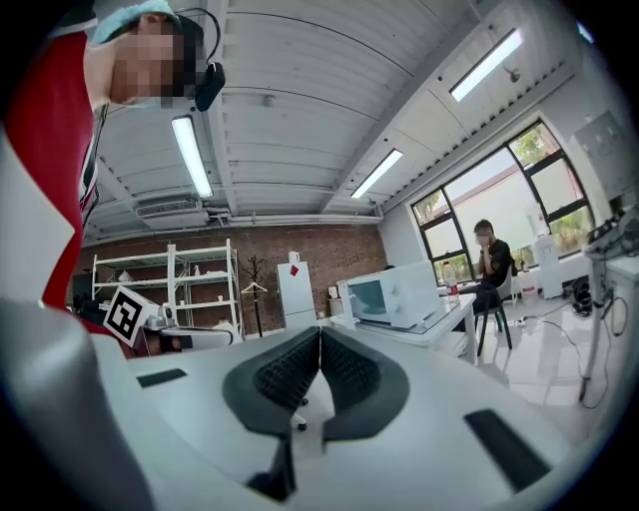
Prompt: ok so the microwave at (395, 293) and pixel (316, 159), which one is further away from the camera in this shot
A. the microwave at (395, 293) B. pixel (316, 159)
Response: B

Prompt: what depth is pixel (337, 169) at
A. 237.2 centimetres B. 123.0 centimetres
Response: A

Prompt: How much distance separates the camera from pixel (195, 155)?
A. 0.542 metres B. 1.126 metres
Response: B

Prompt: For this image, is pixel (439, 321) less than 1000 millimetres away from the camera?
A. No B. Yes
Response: B

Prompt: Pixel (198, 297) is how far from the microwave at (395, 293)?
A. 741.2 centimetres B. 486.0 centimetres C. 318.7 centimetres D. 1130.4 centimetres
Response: C

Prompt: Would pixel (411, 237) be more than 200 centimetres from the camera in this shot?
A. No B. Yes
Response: B

